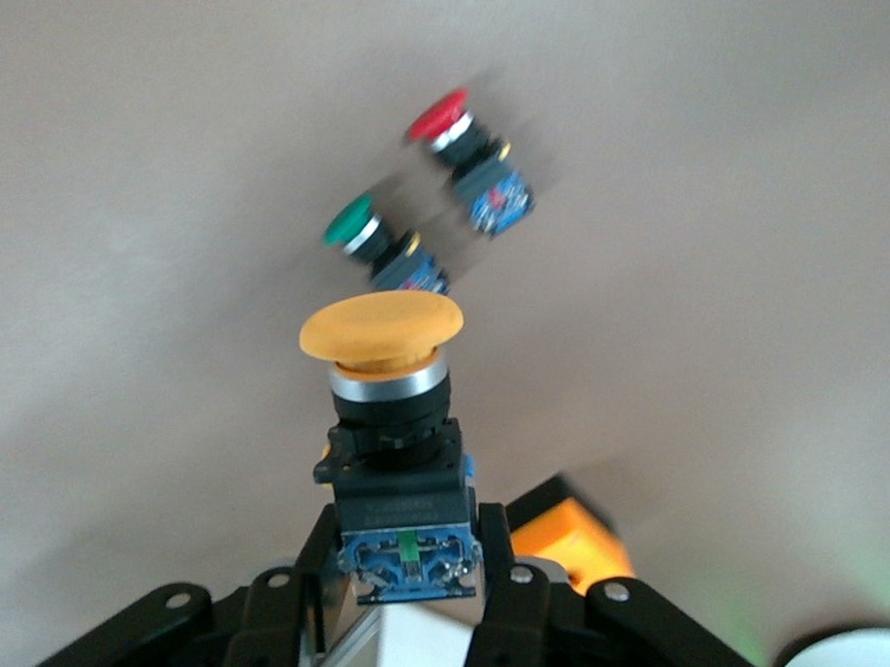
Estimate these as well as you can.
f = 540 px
Question: Distance, the red-capped button at column 447, row 111 to the yellow cap at column 381, row 332, in meters?
Answer: 0.202

Question: What is the distance between the camera and the yellow cap at column 381, row 332, in meters?
Answer: 0.126

Question: Whats the length of the yellow cap at column 381, row 332
In meters, please.
Answer: 0.038

